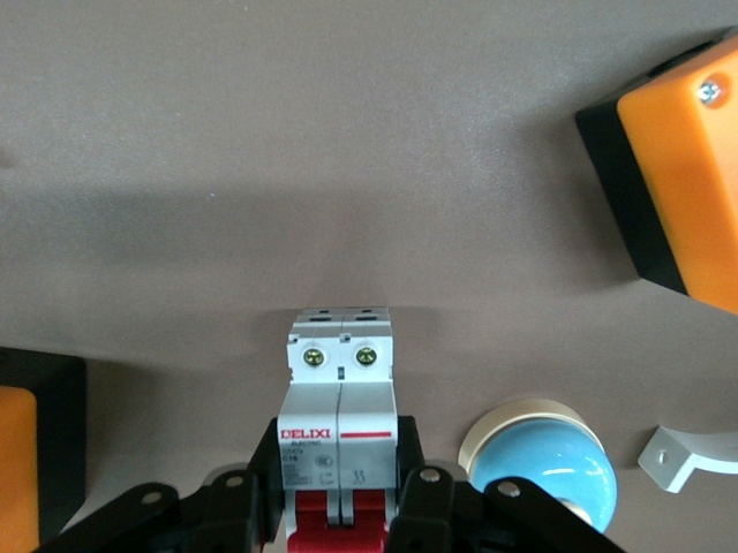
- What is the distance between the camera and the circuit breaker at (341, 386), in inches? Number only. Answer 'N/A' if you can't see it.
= 5.9
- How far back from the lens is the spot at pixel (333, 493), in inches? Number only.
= 5.3
